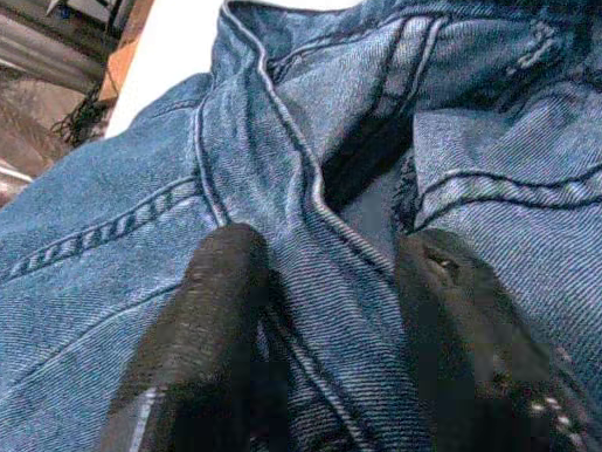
Operator: How far does the camera sit from the surface at <365, 419>? (in millimetres)
Robot: 86 millimeters.
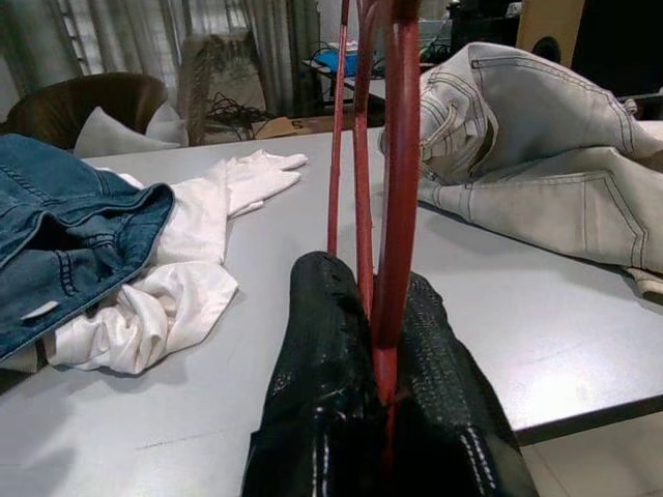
Operator: How far does the camera sit from the surface at <117, 372>? (in millimetres)
Robot: 285 millimeters.
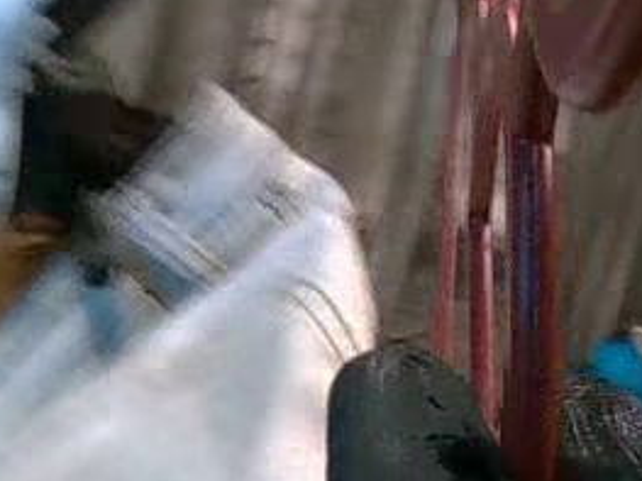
Operator: How far does the camera sit from the surface at <447, 433>? (in millimetres)
Robot: 71 millimeters.
